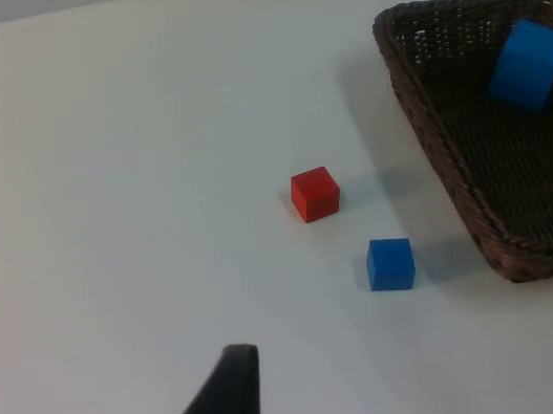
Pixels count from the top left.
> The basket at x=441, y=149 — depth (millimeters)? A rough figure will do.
470
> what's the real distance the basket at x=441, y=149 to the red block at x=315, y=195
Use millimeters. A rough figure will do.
99
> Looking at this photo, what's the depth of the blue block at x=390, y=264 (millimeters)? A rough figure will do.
451
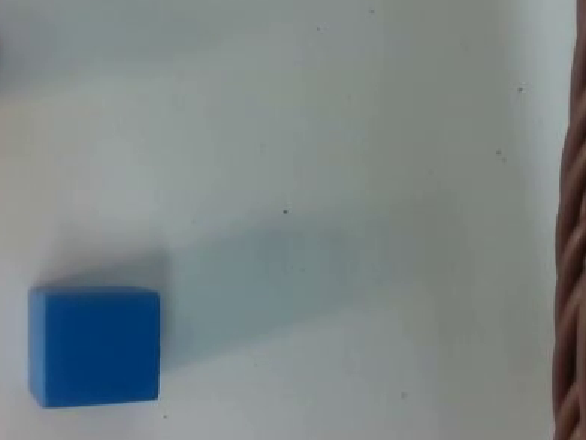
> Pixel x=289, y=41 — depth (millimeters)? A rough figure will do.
288
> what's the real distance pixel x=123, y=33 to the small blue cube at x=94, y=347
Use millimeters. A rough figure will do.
92
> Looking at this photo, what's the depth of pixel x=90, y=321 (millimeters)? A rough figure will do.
234
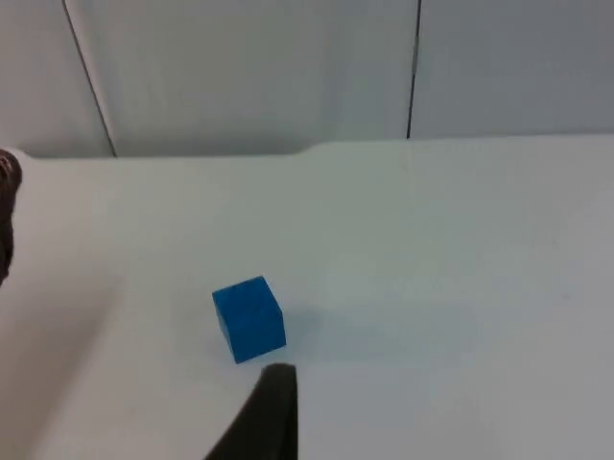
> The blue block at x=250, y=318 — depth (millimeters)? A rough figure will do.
497
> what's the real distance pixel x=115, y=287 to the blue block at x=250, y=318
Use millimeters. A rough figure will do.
182
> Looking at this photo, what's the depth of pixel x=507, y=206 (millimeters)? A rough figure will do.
662
